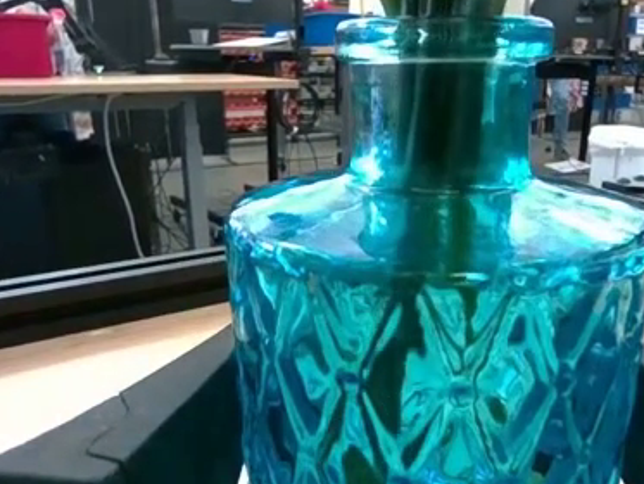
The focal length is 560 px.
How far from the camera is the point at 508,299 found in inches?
2.71

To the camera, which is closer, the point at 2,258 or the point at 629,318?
the point at 629,318

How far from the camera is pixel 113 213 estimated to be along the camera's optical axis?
226.3 cm

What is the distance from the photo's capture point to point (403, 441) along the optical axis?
0.255 ft

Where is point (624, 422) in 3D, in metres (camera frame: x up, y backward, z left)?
(-0.027, -0.080, -0.046)

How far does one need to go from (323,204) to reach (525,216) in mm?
30

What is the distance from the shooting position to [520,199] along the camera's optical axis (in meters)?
0.082

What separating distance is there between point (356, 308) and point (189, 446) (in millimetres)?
29

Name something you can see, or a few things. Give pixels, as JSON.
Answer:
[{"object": "blue glass vase", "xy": [448, 317]}]

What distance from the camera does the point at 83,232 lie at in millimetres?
2149

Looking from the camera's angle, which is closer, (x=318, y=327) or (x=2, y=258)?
(x=318, y=327)

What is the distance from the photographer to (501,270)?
0.226ft

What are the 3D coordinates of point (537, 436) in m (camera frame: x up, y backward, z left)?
(-0.027, -0.075, -0.030)

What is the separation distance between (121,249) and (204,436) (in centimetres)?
236.3

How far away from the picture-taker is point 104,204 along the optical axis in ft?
7.278

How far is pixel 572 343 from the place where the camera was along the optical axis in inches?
2.81

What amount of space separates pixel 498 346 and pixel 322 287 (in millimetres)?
24
